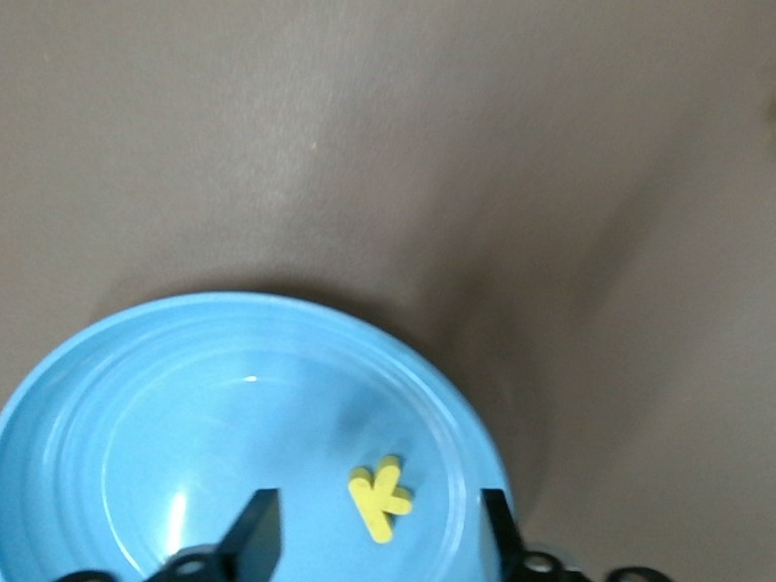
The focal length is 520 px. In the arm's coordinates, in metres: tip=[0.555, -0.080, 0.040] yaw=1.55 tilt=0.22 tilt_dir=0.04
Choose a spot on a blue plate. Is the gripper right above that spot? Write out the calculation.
Blue plate: pixel (190, 401)
Going straight down, the gripper lands at: (384, 447)
Gap right in the picture ≈ -0.073 m
Gap up in the picture ≈ 0.021 m
Picture right, in the arm's axes = (cos(yaw), sin(yaw)) = (cos(1.55), sin(1.55)) = (0.021, 1.000)
Picture up, in the arm's axes = (-sin(yaw), cos(yaw)) = (-1.000, 0.021)
Move = gap right × picture right + gap up × picture up = -0.073 × (0.021, 1.000) + 0.021 × (-1.000, 0.021) = (-0.023, -0.073) m
New position = tip + move = (0.555, -0.080) + (-0.023, -0.073) = (0.532, -0.153) m
Distance to move = √((-0.023)² + (-0.073)²) = 0.077 m
Lined up (within 0.02 m)? 0.077 ≥ 0.02, so no
